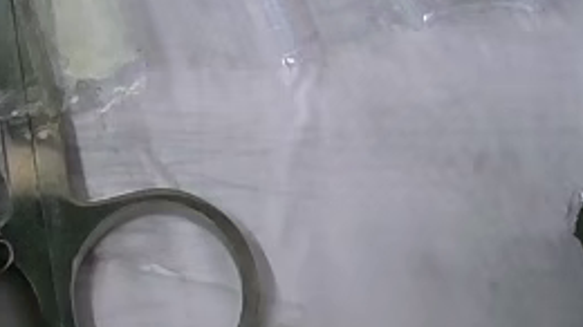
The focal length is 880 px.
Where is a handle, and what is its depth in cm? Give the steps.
Location: (84, 225)
Edges: (59, 312), (261, 286)
Apparent span = sqrt((261 - 59)**2 + (312 - 286)**2) = 204 px
Actual span ~ 2.3 cm
Depth = focal length * actual span / apparent span = 880 * 2.3 / 204 = 9.9 cm
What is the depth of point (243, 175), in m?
0.111
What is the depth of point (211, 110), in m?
0.118
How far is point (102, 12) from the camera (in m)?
0.129
